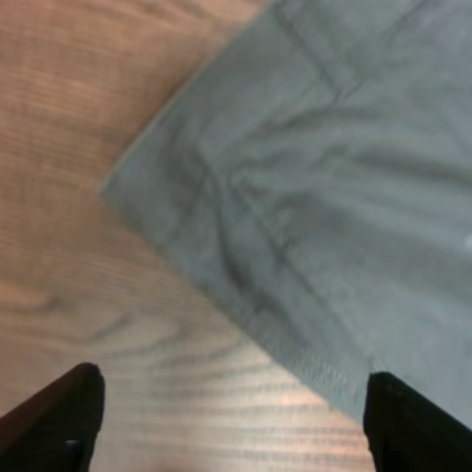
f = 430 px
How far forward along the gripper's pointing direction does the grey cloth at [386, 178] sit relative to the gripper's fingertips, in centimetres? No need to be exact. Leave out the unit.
13

